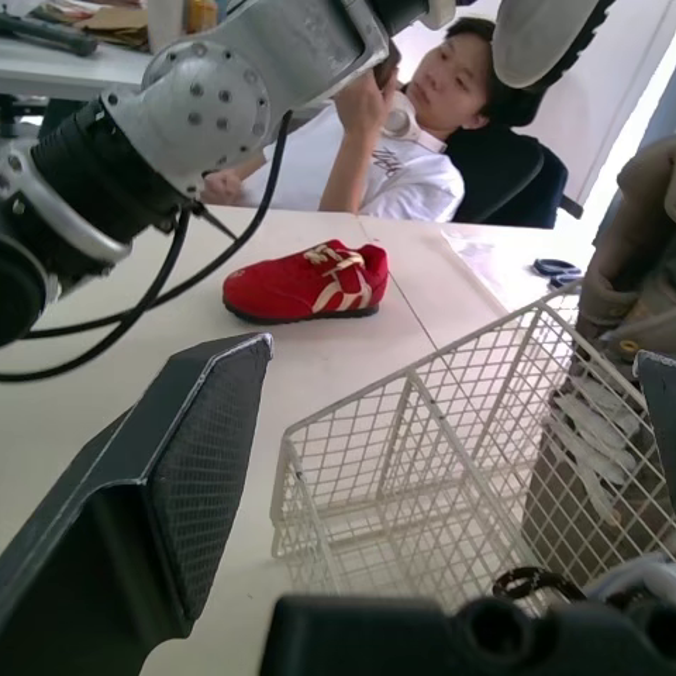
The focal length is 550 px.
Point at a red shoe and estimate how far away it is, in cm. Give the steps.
Location: (328, 280)
Edge pixels: (224, 288), (387, 275)
Span in pixels = √((387 - 224)² + (288 - 275)²) = 164 px
Actual span ≈ 16.1 cm
Depth = focal length · actual span / span in pixels = 550 · 16.1 / 164 = 54.0 cm
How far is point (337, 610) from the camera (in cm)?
4.7
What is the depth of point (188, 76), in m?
0.220
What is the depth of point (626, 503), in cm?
26.4
